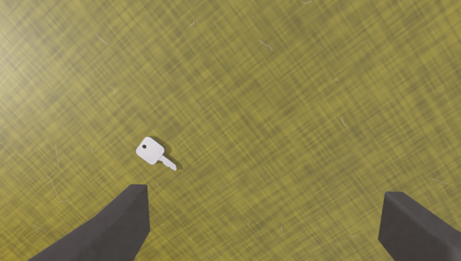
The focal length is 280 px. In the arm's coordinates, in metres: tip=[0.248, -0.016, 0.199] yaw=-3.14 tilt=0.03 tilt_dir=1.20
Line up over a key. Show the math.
Key: pixel (154, 152)
Going straight down, the gripper lands at: (255, 136)
Error right in the image ≈ -0.090 m
Error up in the image ≈ -0.016 m
Image right, in the arm's axes = (cos(yaw), sin(yaw)) = (cos(-3.14), sin(-3.14)) = (-1.000, -0.002)
Image up, in the arm's axes = (-sin(yaw), cos(yaw)) = (0.002, -1.000)
Move = error right · image right + error up · image up = -0.090 · (-1.000, -0.002) + (-0.016) · (0.002, -1.000) = (0.090, 0.016) m
New position = tip + move = (0.248, -0.016) + (0.090, 0.016) = (0.338, 0.000) m
Length of the move = √(0.090² + 0.016²) = 0.091 m
Lined up before the move (within 0.02 m)? 0.091 ≥ 0.02, so no
